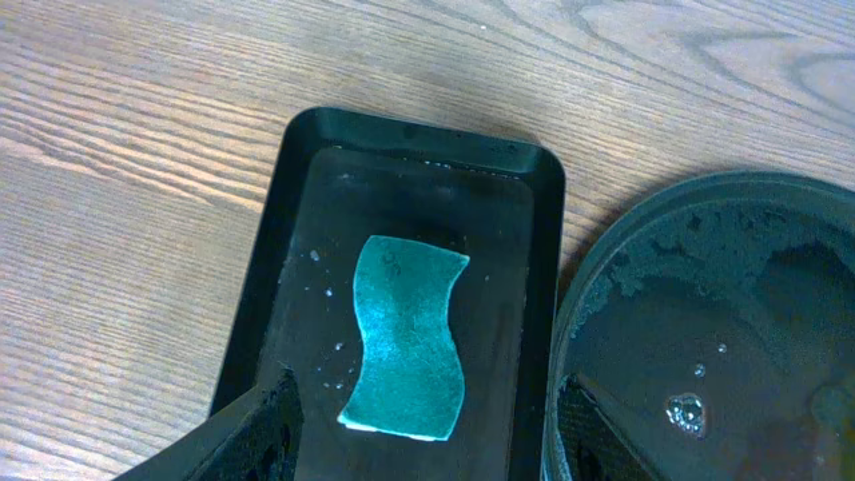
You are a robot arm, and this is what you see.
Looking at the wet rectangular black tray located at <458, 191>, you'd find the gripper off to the left in this shot.
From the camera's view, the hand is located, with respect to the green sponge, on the right.
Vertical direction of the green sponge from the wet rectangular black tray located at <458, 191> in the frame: down
